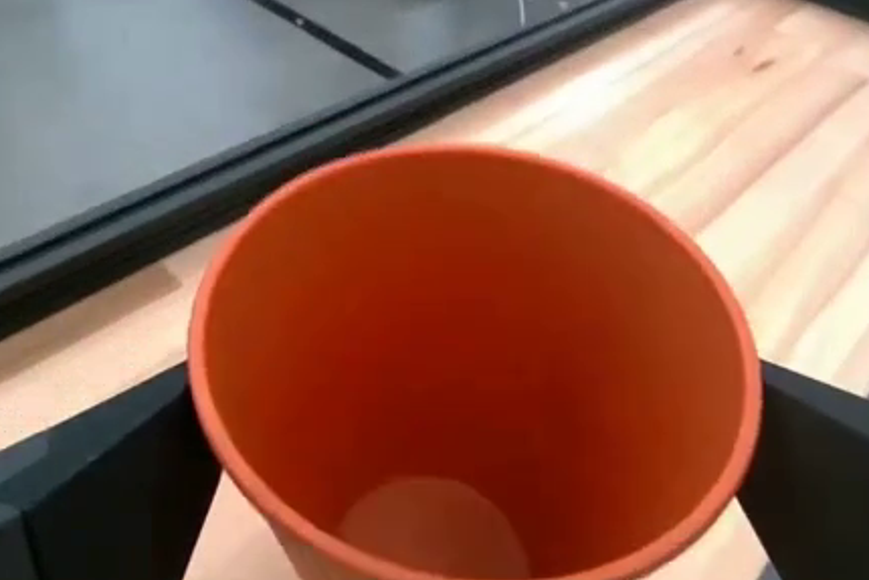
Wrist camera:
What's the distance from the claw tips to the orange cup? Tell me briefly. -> My estimate: 1.8 inches.
